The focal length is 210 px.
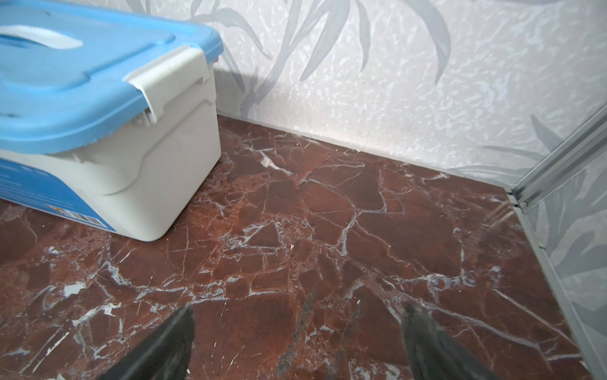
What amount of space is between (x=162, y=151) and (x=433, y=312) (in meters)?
0.360

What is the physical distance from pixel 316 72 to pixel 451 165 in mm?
333

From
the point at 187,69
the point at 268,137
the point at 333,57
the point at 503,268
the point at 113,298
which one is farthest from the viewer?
the point at 268,137

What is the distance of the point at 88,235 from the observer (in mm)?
281

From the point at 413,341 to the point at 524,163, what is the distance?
1.674 ft

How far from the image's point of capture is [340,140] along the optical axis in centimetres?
48.4

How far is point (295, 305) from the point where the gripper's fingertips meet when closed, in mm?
168

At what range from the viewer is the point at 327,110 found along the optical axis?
0.450 metres

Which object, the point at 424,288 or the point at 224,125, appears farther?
the point at 224,125

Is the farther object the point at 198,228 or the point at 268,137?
the point at 268,137

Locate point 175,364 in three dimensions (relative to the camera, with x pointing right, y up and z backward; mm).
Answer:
(-45, -61, -81)

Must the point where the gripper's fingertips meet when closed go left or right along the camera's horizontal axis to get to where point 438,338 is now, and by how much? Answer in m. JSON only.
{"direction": "right", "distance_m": 0.048}

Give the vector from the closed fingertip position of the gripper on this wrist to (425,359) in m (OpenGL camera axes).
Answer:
(0.049, -0.007, 0.016)

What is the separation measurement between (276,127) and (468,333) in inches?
17.14

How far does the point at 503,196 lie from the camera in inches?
15.20

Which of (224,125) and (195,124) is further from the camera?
(224,125)

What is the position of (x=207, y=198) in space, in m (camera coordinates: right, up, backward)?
(-0.137, -0.010, -0.332)

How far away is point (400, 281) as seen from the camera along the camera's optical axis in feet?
0.898

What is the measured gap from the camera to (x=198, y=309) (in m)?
0.236

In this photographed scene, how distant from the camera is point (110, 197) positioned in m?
0.207

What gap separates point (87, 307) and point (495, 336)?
17.82 inches

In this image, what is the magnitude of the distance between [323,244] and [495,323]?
21.6cm

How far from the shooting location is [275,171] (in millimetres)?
381

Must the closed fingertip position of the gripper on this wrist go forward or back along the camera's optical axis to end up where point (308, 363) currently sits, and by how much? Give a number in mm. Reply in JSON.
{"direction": "forward", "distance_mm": 120}

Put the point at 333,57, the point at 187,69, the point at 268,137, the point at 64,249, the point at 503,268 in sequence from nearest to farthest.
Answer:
the point at 187,69 < the point at 64,249 < the point at 503,268 < the point at 333,57 < the point at 268,137

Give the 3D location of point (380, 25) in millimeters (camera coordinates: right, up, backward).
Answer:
(135, 245, -338)

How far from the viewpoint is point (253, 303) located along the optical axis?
24.4 centimetres
